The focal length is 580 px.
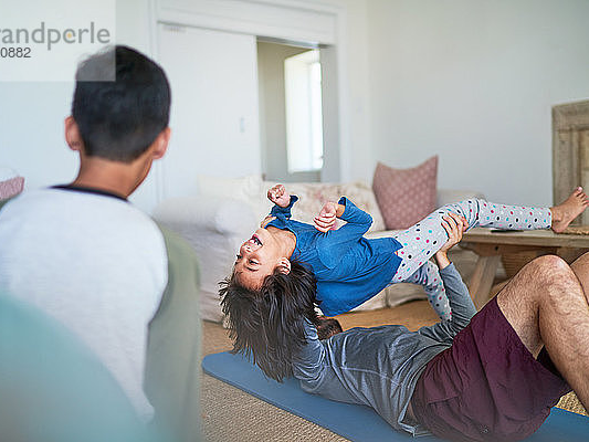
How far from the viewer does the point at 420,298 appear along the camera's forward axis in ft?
12.2

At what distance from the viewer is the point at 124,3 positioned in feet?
13.7

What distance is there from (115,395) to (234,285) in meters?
1.00

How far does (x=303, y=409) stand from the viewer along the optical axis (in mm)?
1737

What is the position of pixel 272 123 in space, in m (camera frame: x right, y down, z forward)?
(-0.29, -1.26, 7.48)

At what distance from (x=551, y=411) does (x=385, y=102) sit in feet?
13.5

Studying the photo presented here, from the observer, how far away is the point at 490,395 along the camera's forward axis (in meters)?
1.29

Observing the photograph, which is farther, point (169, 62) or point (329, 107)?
point (329, 107)

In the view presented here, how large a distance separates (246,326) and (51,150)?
286cm

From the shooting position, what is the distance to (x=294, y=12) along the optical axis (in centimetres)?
510

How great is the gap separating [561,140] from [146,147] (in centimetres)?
419

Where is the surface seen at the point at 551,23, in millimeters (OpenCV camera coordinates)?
(1837, -1408, 4174)

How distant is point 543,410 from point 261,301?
689mm

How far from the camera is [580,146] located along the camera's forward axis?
13.6ft

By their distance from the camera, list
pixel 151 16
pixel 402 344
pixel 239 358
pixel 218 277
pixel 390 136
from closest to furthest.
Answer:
1. pixel 402 344
2. pixel 239 358
3. pixel 218 277
4. pixel 151 16
5. pixel 390 136

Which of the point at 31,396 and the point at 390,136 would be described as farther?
the point at 390,136

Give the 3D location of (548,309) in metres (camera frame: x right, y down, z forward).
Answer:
(0.54, 0.19, 1.24)

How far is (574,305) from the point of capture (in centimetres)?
123

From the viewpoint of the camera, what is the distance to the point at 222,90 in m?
4.73

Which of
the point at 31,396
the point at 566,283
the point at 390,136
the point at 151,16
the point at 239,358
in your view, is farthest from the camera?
the point at 390,136

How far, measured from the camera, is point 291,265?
1516mm

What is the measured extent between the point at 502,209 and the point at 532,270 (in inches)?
26.9

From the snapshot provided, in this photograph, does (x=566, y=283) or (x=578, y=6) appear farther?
(x=578, y=6)
